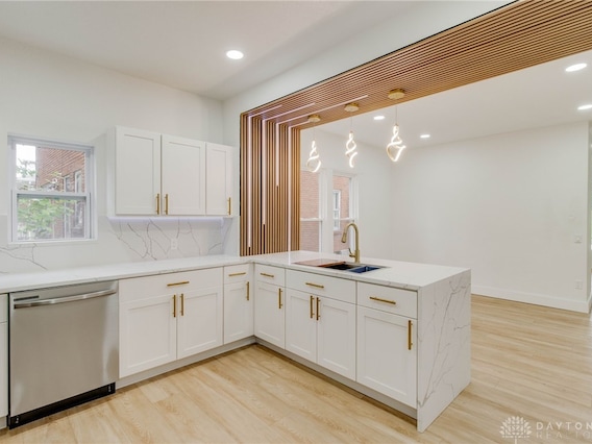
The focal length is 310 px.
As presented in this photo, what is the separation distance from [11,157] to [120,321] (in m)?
1.67

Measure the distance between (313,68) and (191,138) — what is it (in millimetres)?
1647

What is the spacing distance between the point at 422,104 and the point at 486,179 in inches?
99.0

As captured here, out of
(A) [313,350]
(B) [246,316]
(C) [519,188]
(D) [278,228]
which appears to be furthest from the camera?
(C) [519,188]

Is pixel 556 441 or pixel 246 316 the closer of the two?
pixel 556 441

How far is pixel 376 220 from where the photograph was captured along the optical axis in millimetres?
6584

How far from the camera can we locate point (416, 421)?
218cm

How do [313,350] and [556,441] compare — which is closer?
[556,441]

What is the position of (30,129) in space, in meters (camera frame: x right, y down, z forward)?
(-2.26, -0.78, 2.58)

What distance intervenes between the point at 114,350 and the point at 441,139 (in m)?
5.84

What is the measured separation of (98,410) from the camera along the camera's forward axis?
2229 mm

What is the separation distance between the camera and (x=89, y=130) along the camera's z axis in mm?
2890

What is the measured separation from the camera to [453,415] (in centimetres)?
227

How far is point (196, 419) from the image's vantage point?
2153 millimetres

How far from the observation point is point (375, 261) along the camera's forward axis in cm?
317

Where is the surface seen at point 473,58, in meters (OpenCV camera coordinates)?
(1.28, -1.18, 2.35)

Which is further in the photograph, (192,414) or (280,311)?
(280,311)

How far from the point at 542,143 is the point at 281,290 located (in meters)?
4.85

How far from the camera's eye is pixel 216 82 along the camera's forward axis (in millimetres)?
3354

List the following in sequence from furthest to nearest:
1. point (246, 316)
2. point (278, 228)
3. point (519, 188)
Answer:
point (519, 188) > point (278, 228) > point (246, 316)

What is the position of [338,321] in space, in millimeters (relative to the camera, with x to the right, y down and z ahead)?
(337, 805, 2564)

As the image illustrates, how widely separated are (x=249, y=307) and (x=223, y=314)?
0.33 m

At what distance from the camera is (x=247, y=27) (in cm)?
238
